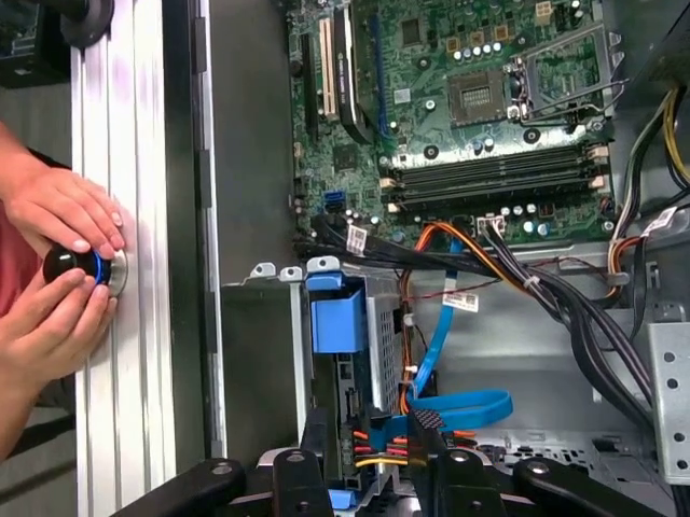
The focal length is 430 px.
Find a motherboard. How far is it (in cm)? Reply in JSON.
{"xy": [456, 112], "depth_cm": 33.6}
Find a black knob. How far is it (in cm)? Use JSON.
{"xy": [60, 259], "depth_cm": 41.6}
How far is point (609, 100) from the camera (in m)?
0.292
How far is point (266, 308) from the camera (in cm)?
31.8
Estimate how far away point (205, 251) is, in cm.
22.6
